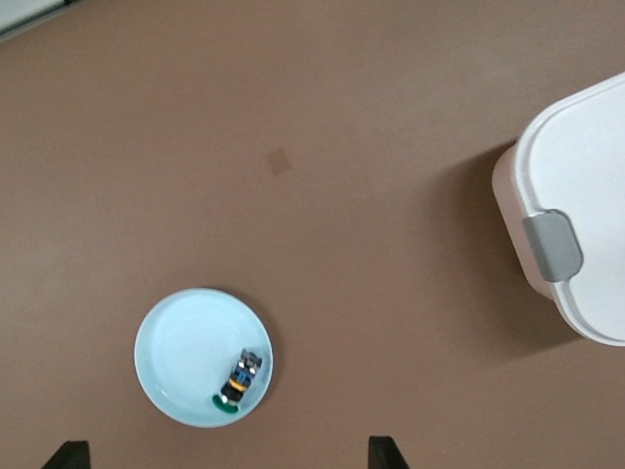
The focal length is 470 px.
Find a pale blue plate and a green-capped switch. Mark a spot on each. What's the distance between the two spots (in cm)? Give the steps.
Pale blue plate: at (175, 351), depth: about 63.6 cm
Green-capped switch: at (240, 380), depth: about 59.1 cm
Offset across the image: about 9.5 cm
Depth offset = 63.6 - 59.1 = 4.5 cm
Total distance = sqrt(offset across the image^2 + depth offset^2) = sqrt(9.5^2 + 4.5^2) = 10.5 cm
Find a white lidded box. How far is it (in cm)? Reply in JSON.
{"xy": [598, 205], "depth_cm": 41.9}
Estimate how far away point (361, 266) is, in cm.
59.9
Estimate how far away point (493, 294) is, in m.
0.58
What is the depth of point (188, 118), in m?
0.60
